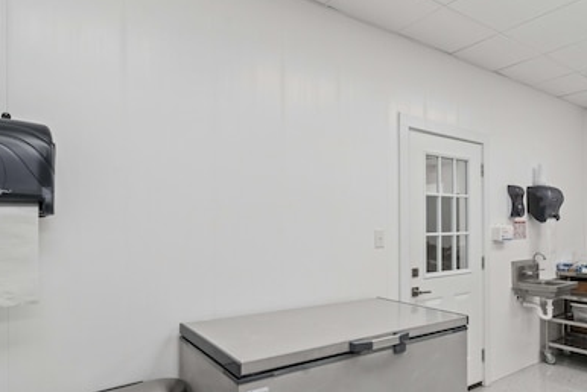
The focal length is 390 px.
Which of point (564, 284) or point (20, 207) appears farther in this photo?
point (564, 284)

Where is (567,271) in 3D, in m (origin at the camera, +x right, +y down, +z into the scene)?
(2.99, 0.82, 3.88)

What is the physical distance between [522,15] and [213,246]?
258cm

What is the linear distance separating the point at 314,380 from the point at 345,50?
213 centimetres

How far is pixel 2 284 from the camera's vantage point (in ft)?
5.07

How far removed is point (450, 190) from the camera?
316 centimetres

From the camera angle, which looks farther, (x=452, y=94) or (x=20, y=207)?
(x=452, y=94)

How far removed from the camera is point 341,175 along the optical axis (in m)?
2.59

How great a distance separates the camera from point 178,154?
2073 millimetres

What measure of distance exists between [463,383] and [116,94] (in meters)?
2.33

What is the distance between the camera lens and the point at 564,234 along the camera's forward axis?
13.7 ft

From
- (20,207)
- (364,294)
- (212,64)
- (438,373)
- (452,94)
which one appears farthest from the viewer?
(452,94)

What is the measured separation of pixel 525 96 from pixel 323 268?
9.84 feet

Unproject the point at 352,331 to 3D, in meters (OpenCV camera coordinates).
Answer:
(0.28, 0.65, 1.75)

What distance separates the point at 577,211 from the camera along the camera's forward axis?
4.34 m

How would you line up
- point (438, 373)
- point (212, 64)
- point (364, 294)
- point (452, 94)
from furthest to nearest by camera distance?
point (452, 94) → point (364, 294) → point (212, 64) → point (438, 373)

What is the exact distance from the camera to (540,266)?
151 inches

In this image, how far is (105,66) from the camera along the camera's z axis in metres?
1.95

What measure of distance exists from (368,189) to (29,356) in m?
2.07

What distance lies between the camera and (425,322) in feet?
6.20

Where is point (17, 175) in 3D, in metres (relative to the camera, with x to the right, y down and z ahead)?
(-1.03, -0.07, 1.57)

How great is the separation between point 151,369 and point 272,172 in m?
1.23

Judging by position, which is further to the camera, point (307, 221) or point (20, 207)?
point (307, 221)
